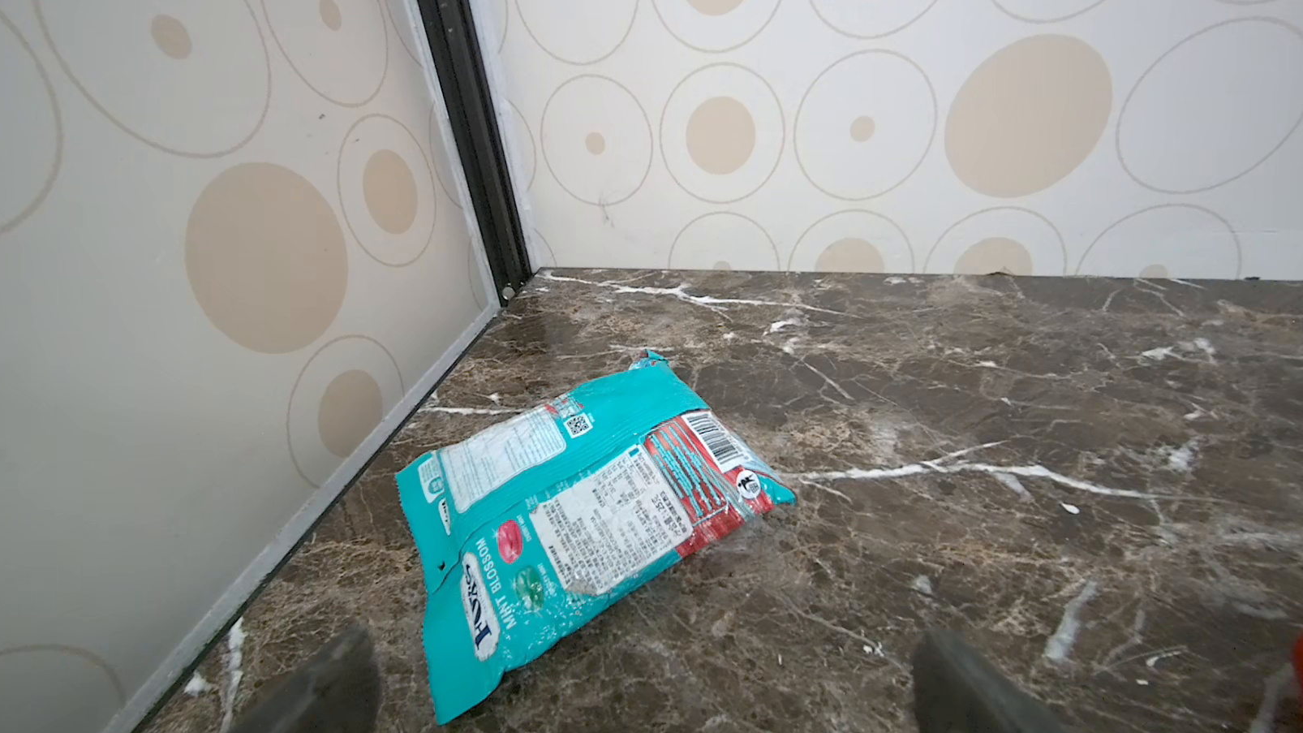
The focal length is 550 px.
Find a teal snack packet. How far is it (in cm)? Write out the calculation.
Pixel: (592, 502)
Edge pixels: (428, 593), (711, 412)
Apparent size = √((711 − 428)² + (593 − 412)²) = 336 px
Actual size ≈ 15.0 cm
Depth = focal length × actual size / apparent size = 550 × 15.0 / 336 = 24.6 cm
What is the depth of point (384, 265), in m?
0.42
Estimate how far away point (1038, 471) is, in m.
0.26
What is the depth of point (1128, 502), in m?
0.24
